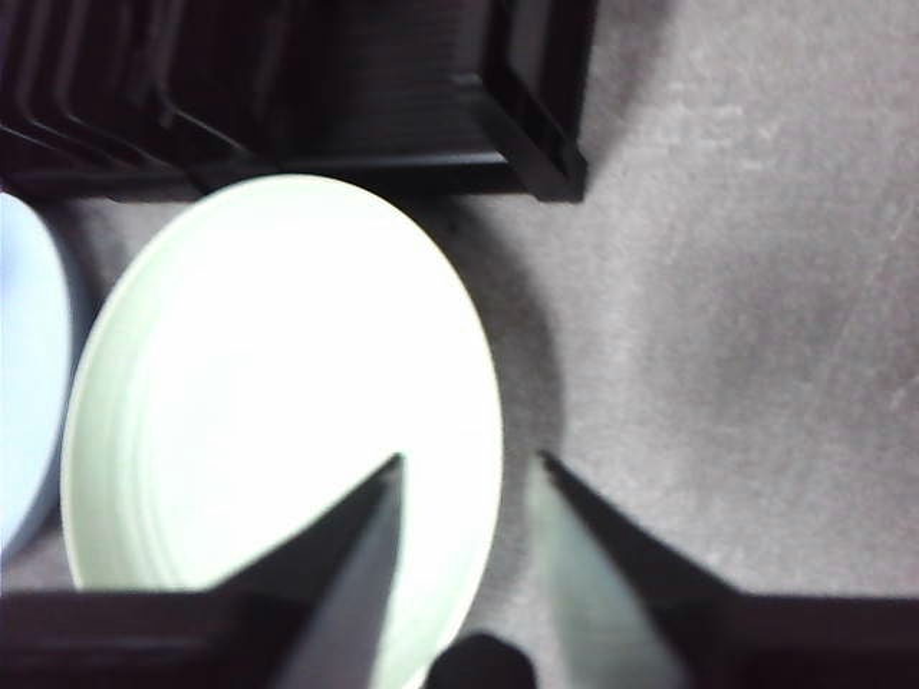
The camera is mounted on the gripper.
Compared with the fingertips, the plate at (x=289, y=340) sits off to the side by 2.8 inches to the left.
By my estimate, the plate at (x=289, y=340) is 10.1 inches from the camera.
